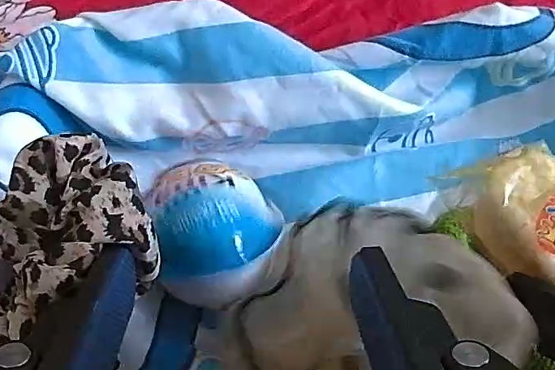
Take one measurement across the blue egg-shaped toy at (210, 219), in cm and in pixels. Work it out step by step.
True size ~ 4.4 cm
Endpoints: (175, 296), (234, 169)
Size in pixels = sqrt((234 - 175)**2 + (296 - 169)**2) = 140 px
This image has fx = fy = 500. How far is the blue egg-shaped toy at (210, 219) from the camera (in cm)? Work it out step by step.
Distance from the camera = focal length * true size / size in pixels = 500 * 4.4 / 140 = 15.7 cm
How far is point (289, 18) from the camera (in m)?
0.301
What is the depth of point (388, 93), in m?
0.212
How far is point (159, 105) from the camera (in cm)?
19.1
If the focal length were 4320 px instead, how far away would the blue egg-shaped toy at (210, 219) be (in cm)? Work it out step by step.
Distance from the camera = focal length * true size / size in pixels = 4320 * 4.4 / 140 = 135.8 cm
